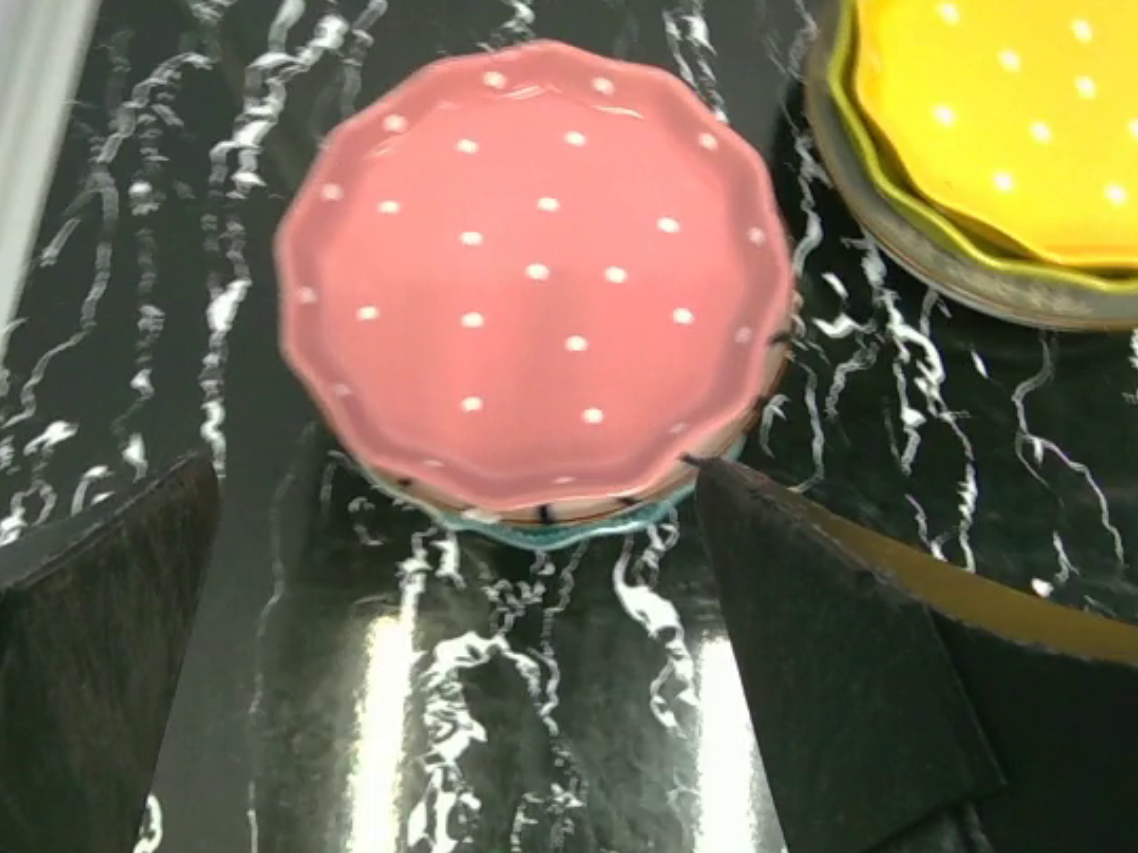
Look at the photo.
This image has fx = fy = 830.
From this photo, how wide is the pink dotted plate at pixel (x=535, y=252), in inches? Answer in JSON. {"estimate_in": 7.6}
